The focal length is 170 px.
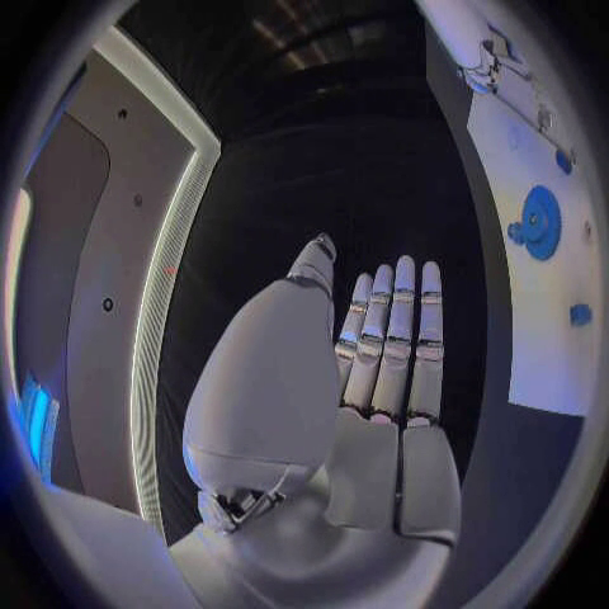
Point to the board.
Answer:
(547, 362)

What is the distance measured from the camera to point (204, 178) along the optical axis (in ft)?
3.99

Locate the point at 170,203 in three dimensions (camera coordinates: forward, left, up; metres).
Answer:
(1.049, 1.106, 0.649)

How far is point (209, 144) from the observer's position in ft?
4.05

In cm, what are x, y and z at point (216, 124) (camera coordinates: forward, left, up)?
(117.9, 87.1, 137.5)

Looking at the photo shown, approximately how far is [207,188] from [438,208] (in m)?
1.60

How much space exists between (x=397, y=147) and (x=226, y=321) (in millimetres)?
1066

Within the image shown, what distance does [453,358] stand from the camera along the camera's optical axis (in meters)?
0.40

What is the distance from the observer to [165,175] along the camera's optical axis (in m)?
0.99

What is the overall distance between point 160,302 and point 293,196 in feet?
3.63

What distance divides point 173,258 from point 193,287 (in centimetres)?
39.0

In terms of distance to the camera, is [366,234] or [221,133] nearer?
[366,234]

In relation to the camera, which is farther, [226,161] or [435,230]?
[226,161]

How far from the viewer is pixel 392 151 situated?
64.2 centimetres

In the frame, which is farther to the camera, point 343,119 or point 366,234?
point 343,119

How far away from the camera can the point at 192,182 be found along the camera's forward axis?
1147 millimetres

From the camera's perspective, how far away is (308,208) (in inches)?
28.64

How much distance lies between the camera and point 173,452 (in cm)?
74.0
